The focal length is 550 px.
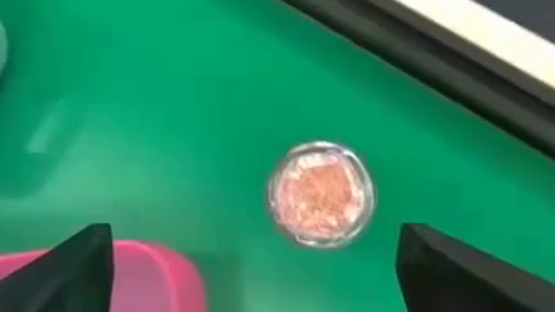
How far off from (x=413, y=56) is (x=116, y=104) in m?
0.140

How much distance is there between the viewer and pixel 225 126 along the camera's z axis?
0.840ft

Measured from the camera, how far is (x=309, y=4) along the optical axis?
248mm

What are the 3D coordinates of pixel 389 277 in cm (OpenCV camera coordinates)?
(4.8, 5.2, 24.2)

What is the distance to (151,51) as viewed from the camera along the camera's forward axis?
26.4 centimetres

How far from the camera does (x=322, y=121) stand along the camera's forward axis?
0.825 ft

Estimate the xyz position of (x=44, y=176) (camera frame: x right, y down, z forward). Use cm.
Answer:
(-11.8, 1.0, 26.4)

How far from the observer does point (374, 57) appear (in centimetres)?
25.2

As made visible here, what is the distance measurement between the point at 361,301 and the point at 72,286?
0.605 feet

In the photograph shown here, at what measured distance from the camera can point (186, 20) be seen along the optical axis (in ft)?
0.864

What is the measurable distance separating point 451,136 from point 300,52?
0.076 m

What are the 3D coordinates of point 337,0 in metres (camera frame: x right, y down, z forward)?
(0.026, -0.068, 0.243)

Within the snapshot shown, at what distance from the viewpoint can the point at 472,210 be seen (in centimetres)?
24.1

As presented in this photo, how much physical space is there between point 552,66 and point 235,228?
149mm

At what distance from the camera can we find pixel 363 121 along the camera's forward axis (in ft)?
0.818

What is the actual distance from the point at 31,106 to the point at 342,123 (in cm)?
15.7

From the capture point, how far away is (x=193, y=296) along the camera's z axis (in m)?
0.221

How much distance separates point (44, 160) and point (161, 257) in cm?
11.6
